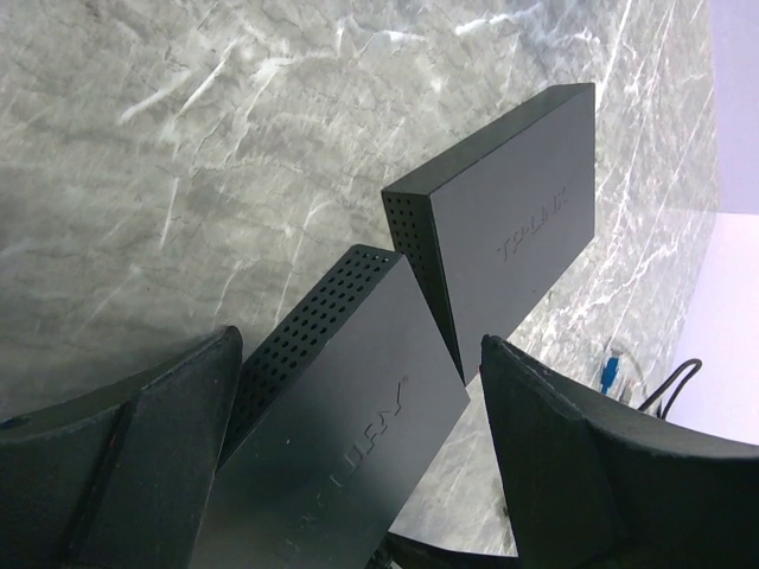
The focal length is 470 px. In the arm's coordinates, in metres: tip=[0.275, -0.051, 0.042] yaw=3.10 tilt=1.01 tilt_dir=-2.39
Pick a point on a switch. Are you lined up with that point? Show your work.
Switch: pixel (344, 415)
Where the gripper would land if lowered vertically: (350, 339)
Gap right in the picture ~ -0.001 m
Gap up in the picture ~ -0.028 m
Picture right, in the arm's axes = (cos(yaw), sin(yaw)) = (cos(3.10), sin(3.10)) = (-0.999, 0.042)
Picture up, in the arm's axes = (-sin(yaw), cos(yaw)) = (-0.042, -0.999)
Move = gap right * picture right + gap up * picture up = -0.001 * (-0.999, 0.042) + (-0.028) * (-0.042, -0.999) = (0.002, 0.028) m
New position = tip + move = (0.275, -0.051) + (0.002, 0.028) = (0.277, -0.023) m
Distance to move = sqrt(0.002**2 + 0.028**2) = 0.028 m
Lined up (within 0.02 m)? 0.028 >= 0.02, so no
